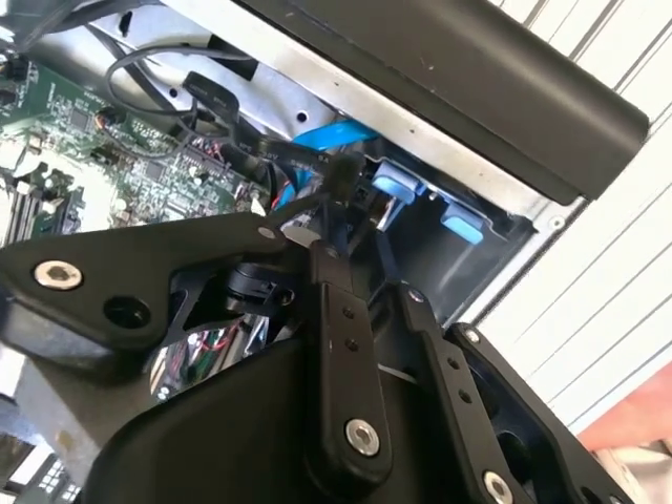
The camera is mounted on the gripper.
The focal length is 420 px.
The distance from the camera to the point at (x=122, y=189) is 313 millimeters.
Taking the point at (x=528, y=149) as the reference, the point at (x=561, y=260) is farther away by 195 millimeters.
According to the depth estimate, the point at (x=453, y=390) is 85 millimeters from the camera.
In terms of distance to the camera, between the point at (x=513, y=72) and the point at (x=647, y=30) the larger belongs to the point at (x=647, y=30).
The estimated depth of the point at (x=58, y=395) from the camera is 62 millimeters.
